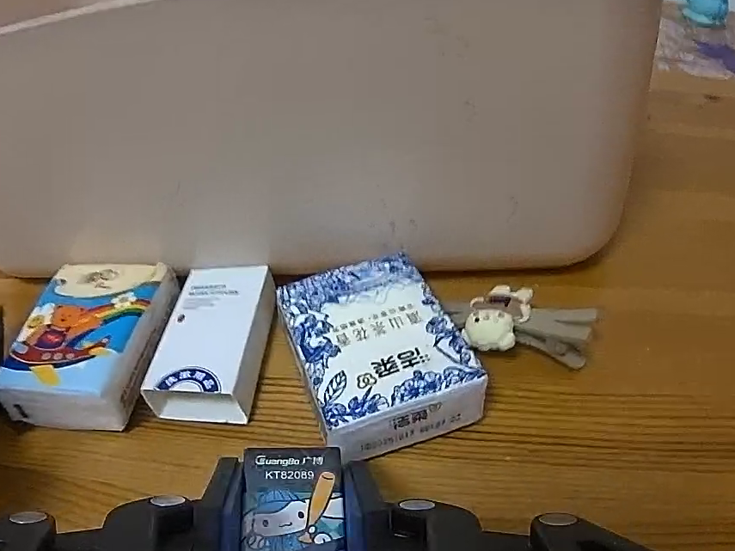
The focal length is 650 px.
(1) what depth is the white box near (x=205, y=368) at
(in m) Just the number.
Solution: 0.204
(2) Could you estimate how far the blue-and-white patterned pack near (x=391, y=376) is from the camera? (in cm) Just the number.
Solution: 18.0
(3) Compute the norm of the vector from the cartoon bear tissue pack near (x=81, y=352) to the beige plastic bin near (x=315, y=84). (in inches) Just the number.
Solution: 4.5
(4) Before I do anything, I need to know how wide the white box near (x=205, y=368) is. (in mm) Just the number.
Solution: 34
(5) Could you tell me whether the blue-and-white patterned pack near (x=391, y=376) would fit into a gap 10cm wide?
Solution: Yes
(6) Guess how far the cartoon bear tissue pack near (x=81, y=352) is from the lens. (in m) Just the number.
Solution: 0.207
